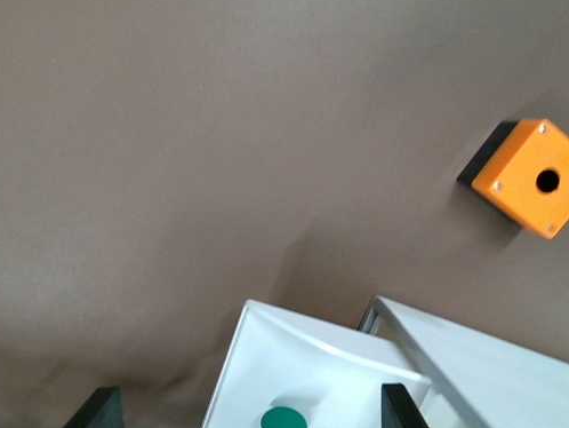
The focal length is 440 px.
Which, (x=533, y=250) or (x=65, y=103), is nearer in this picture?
(x=65, y=103)

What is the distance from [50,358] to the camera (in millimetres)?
441

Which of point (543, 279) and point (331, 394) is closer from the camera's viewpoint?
point (331, 394)

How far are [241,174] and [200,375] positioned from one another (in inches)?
8.48

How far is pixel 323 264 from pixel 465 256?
145mm

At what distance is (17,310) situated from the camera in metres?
0.428

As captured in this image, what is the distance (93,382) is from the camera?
1.473 ft

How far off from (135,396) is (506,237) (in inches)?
16.45

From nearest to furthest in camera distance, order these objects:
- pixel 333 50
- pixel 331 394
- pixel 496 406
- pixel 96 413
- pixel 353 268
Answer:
pixel 96 413, pixel 496 406, pixel 331 394, pixel 333 50, pixel 353 268

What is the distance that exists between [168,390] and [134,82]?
0.309m

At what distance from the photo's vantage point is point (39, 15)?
0.378m

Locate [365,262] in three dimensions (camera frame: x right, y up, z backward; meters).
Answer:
(0.080, -0.049, -0.442)

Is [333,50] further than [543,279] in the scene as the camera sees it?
No

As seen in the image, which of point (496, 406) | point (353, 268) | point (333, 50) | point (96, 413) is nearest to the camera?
point (96, 413)

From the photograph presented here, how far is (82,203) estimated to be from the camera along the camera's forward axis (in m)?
0.412

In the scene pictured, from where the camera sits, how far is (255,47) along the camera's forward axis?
395 millimetres

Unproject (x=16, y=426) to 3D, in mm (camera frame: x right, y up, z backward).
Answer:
(-285, -225, -454)

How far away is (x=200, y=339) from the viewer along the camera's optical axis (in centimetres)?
44.7

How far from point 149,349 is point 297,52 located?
1.061 ft

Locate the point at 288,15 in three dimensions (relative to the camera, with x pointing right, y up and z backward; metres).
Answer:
(0.003, 0.173, -0.392)

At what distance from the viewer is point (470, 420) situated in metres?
0.251

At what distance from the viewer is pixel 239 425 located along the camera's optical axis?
37.2cm

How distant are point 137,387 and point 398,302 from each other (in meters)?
0.286
